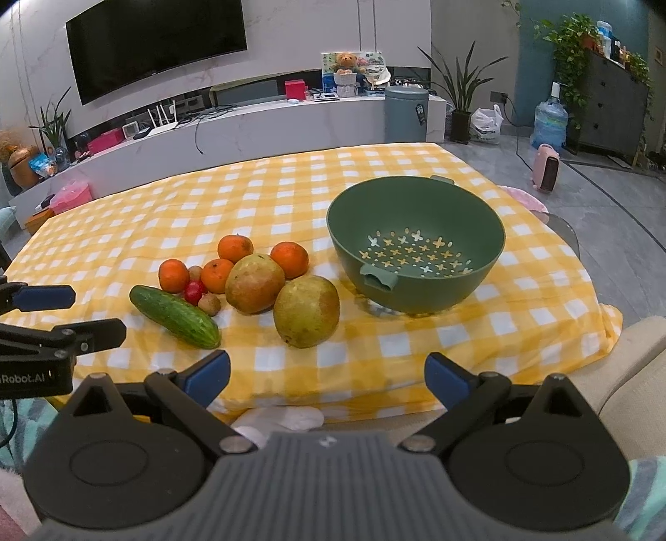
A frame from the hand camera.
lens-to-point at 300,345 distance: 0.29 m
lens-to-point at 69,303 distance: 0.19 m
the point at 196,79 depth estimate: 1.59 m
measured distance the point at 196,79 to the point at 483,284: 2.07 m
